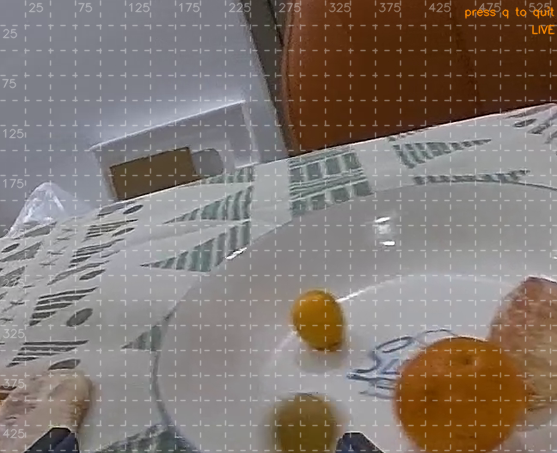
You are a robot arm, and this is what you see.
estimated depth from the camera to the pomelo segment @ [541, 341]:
22.4 cm
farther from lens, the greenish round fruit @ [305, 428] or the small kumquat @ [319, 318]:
The small kumquat
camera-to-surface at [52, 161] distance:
186.0 cm
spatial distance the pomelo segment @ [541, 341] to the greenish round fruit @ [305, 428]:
9.4 cm
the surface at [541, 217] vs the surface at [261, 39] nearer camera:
The surface at [541, 217]
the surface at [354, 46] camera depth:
73.5 cm
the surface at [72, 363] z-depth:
34.0 cm
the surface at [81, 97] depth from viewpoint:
177.9 cm
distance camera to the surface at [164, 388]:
23.4 cm
